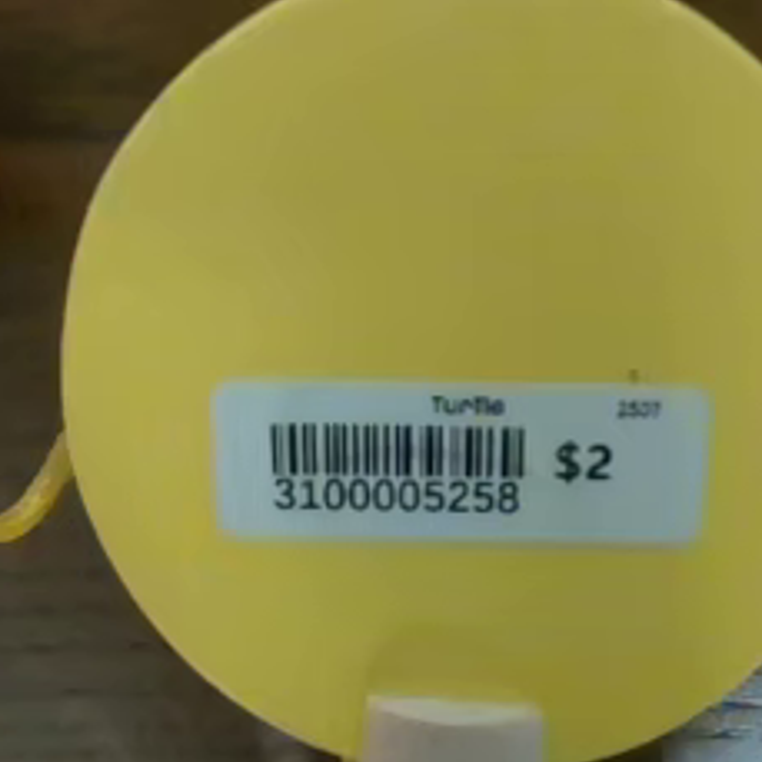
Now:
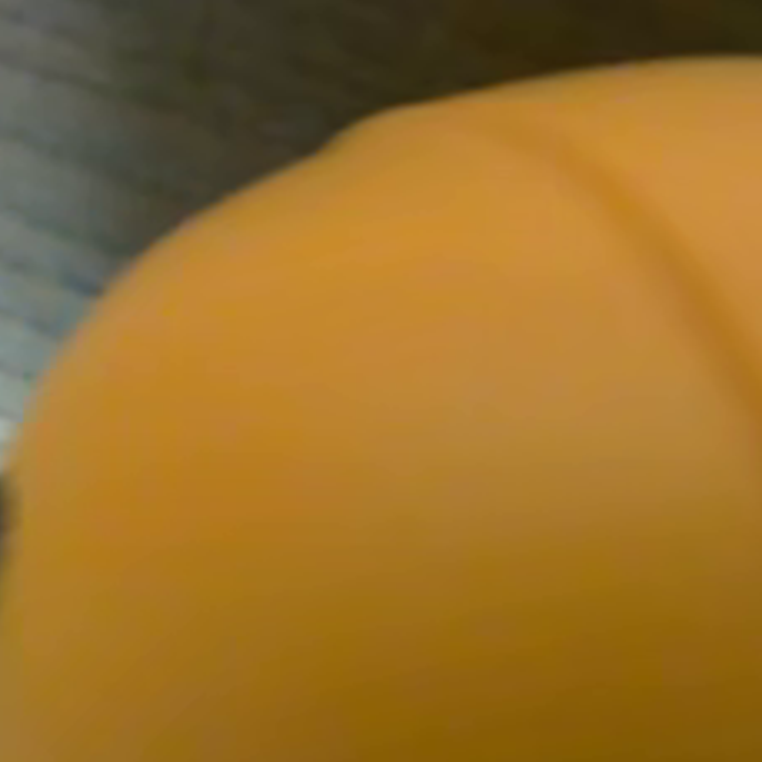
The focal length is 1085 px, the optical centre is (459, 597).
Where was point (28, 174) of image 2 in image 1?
out of view
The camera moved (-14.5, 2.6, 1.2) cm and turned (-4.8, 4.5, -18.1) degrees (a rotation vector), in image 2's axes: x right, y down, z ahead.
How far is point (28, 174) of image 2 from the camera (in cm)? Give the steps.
Same point in image 1: out of view, so can't triangulate
Depth by eye ≈ 8.3 cm
